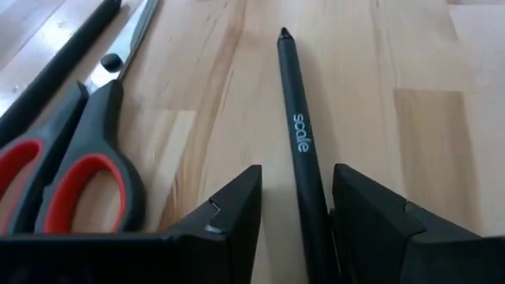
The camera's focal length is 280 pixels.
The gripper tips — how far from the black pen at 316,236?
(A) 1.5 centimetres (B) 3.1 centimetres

(B)

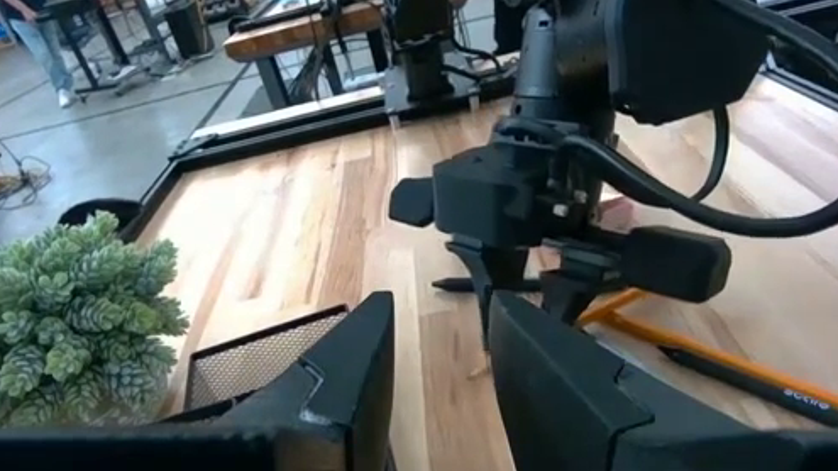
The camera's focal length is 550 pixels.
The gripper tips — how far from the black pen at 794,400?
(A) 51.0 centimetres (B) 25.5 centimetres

(B)

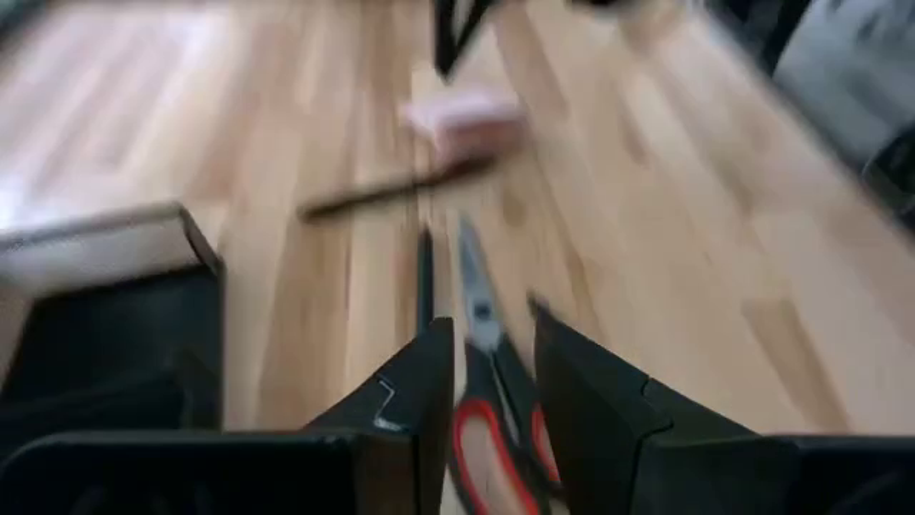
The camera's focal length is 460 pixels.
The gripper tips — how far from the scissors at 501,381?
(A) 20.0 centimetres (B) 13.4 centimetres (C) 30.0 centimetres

(B)

